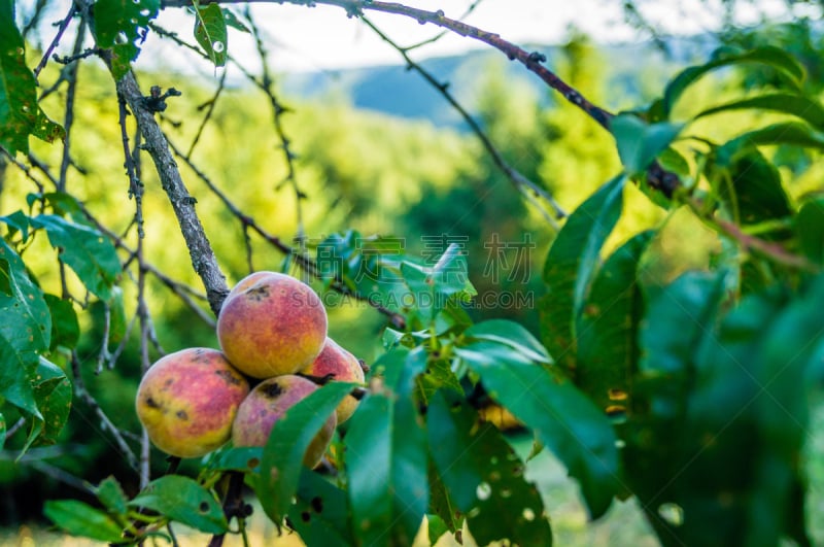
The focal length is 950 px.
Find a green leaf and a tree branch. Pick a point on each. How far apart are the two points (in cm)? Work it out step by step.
Green leaf: at (576, 268), depth ≈ 43.9 cm
Tree branch: at (176, 194), depth ≈ 56.3 cm
Offset in the image plane ≈ 22.0 cm
Depth offset = 56.3 − 43.9 = 12.4 cm
Straight-line distance = √(offset in the image plane² + depth offset²) = √(22.0² + 12.4²) = 25.3 cm
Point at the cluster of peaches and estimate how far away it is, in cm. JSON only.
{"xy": [245, 356], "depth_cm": 54.1}
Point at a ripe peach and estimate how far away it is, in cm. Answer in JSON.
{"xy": [190, 401], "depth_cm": 52.6}
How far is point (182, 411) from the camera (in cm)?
52.8
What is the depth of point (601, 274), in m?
0.438
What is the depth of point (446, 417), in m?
0.451
